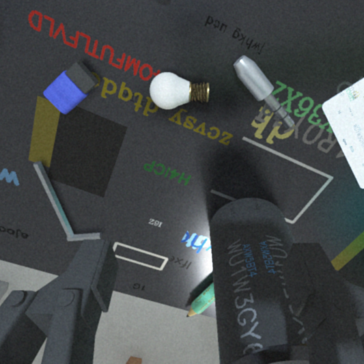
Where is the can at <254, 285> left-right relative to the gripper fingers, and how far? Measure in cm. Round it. 3cm right
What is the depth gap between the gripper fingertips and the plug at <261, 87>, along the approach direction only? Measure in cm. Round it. approx. 10cm
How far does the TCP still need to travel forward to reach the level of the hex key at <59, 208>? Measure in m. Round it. approx. 0.09m
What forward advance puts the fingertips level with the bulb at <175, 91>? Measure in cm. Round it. approx. 9cm
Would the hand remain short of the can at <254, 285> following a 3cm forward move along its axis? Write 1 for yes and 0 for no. 0
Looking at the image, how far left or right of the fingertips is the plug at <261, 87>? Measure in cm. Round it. 4cm right
